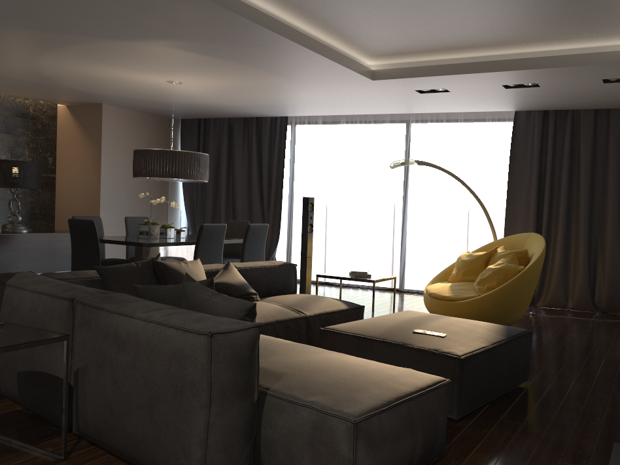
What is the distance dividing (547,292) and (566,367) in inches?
118

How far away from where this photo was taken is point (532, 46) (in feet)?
16.2

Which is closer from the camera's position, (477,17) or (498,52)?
(477,17)

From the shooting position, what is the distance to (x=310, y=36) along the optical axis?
511 cm

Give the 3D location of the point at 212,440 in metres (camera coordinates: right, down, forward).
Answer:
(-0.37, 0.80, 2.27)

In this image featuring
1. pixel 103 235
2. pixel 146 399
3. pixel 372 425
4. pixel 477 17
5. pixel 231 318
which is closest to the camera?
pixel 372 425

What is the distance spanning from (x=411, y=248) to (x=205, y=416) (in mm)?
6251

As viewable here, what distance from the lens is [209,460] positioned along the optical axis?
7.44 ft

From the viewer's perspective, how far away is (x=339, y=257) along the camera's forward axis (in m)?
8.71

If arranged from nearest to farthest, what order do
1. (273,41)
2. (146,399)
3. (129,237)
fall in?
(146,399), (273,41), (129,237)

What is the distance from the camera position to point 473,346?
3281mm

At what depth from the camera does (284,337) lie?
13.1 ft

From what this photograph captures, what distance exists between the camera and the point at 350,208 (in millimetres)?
8589

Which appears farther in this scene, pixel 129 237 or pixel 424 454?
pixel 129 237

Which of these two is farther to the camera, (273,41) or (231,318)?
(273,41)

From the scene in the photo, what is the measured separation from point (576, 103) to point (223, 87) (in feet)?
13.3

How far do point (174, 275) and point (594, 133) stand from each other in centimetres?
534

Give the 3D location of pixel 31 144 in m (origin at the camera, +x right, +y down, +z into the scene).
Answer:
(-3.89, -1.25, 8.67)

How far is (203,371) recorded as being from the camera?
2263 millimetres

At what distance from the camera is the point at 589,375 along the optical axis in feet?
13.4

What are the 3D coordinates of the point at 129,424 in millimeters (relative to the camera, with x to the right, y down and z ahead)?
(-745, 800, 2519)

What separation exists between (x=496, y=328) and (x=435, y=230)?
4340 mm

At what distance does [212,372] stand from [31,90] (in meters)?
6.75
